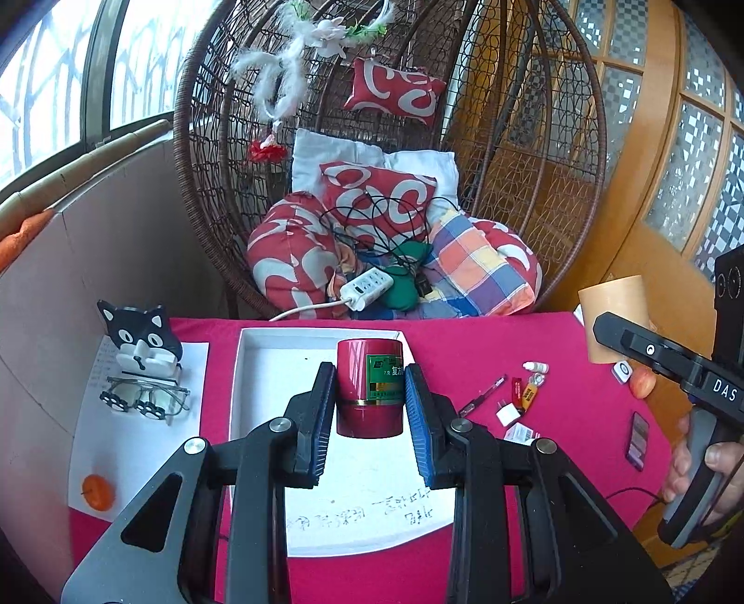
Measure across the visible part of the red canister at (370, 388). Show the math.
True span ≈ 4.0 cm
Endpoints: (370, 338), (370, 439)
Apparent span = 439 − 338 = 101 px
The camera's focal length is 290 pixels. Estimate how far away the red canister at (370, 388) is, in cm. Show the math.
Distance from the camera = focal length × true span / apparent span = 290 × 4.0 / 101 = 11.5 cm
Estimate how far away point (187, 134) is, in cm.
29.3
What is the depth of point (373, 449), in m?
0.339
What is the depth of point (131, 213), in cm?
38.8
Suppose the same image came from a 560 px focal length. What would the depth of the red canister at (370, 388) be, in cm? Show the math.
Distance from the camera = focal length × true span / apparent span = 560 × 4.0 / 101 = 22.2 cm
